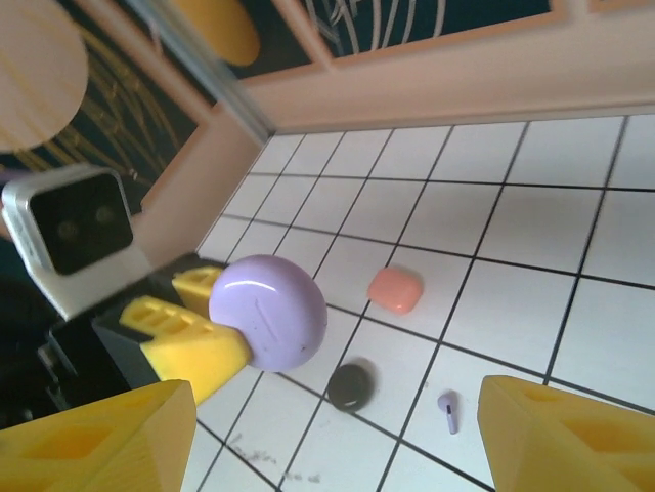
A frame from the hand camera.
### Does the extended centerline of the gripper come within 5 centimetres of the rounded lavender plastic charging case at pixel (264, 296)?
Yep

### If the gripper moves 2 centimetres in the direction it points, is it still short of the rounded lavender plastic charging case, or not?
Yep

